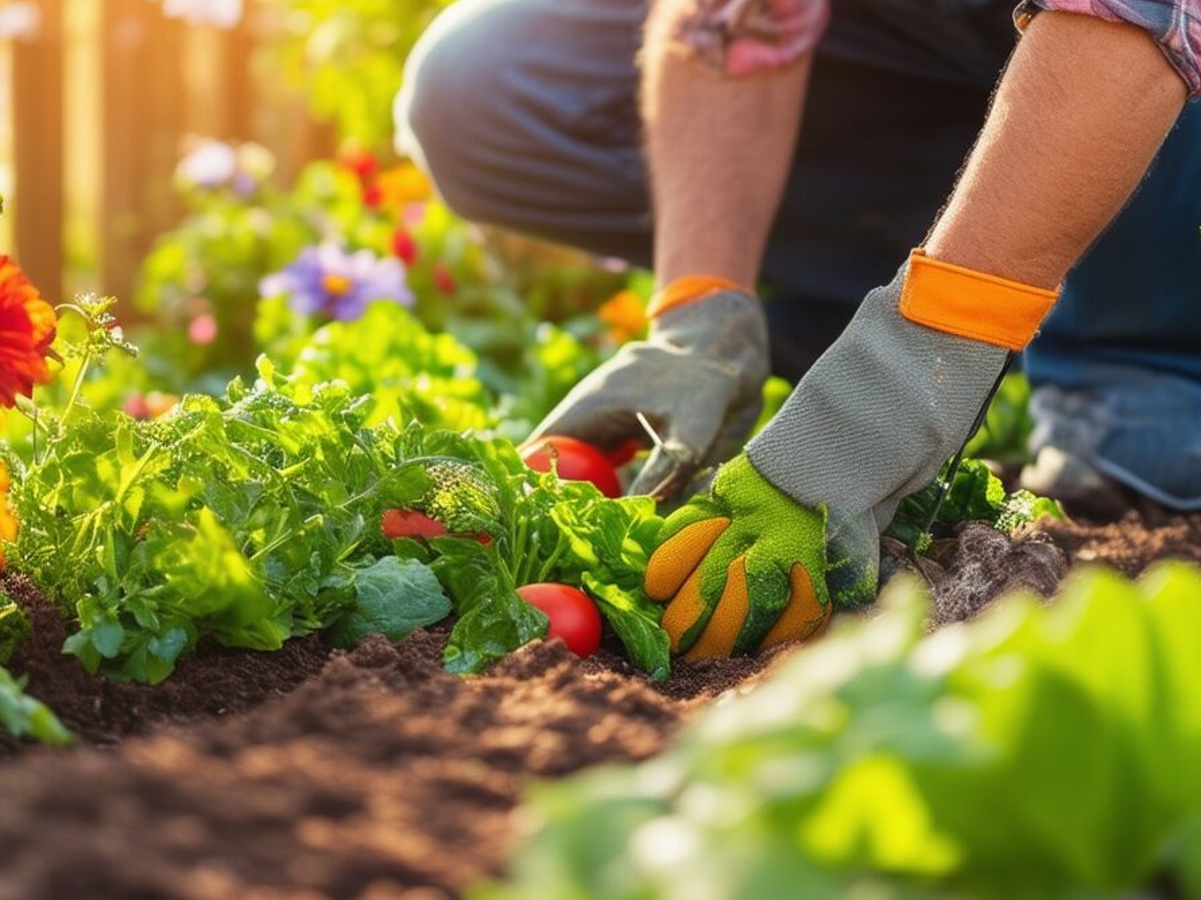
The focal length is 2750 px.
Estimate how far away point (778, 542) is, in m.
1.452
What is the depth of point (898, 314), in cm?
148.6
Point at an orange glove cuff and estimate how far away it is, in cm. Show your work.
Position in the image: (972, 302)
Endpoints: (902, 286), (1043, 318)
Span in the image = √((1043 − 902)² + (318 − 286)²) = 145 px
True span ≈ 7.7 cm
Distance = focal length × true span / span in the image = 2750 × 7.7 / 145 = 146.0 cm
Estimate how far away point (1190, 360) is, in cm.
191.0
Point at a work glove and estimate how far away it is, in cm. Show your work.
Position in the image: (840, 464)
Endpoints: (677, 652), (1000, 279)
Span in the image = √((1000 − 677)² + (652 − 279)²) = 493 px
True span ≈ 26.4 cm
Distance = focal length × true span / span in the image = 2750 × 26.4 / 493 = 147.3 cm
